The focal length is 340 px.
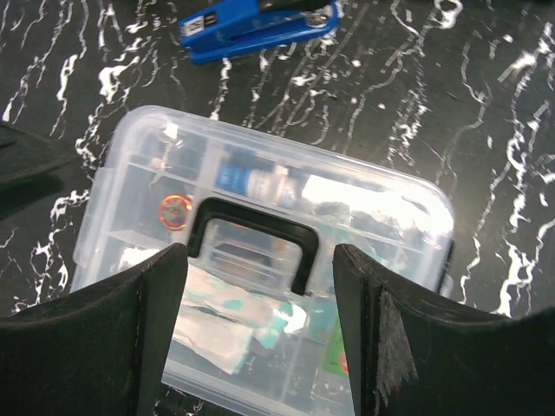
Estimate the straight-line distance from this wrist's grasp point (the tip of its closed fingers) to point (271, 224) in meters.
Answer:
0.053

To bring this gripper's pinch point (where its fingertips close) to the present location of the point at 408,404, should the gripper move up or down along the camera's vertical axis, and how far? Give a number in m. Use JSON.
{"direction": "down", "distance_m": 0.027}

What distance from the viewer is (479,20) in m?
0.310

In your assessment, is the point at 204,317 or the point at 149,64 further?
the point at 149,64

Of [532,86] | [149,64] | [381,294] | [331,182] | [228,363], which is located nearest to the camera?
[381,294]

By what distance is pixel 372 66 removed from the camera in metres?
0.324

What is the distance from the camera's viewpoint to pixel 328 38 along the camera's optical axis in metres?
0.330

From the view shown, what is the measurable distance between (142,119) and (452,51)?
281mm

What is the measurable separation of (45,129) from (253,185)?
0.307 m

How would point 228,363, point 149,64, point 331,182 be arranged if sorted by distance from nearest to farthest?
1. point 331,182
2. point 228,363
3. point 149,64

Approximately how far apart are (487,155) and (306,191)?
20.9cm

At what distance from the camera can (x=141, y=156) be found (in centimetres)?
22.1

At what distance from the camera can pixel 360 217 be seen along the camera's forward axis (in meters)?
0.198

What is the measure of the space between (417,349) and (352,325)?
0.166 ft

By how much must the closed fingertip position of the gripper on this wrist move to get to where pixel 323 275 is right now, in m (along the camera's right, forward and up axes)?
(0.034, 0.050, -0.020)

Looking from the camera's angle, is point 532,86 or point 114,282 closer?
point 114,282

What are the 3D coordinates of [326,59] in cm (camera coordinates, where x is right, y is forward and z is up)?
(4.7, 33.0, 14.8)

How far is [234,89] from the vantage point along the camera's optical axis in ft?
1.128

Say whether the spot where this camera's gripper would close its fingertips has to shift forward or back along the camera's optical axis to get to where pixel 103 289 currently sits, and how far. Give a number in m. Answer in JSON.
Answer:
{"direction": "back", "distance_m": 0.060}

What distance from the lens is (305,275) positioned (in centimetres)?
19.8

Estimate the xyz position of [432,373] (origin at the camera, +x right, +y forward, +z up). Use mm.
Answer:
(28, 62, -30)

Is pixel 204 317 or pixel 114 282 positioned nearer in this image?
pixel 114 282

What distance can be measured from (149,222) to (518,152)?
1.045 feet

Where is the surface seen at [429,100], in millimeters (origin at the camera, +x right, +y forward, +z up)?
(141, 316, 103)

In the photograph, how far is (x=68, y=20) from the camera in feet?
1.220

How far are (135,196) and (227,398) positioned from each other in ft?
0.481

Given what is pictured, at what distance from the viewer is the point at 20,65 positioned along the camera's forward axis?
38.0cm
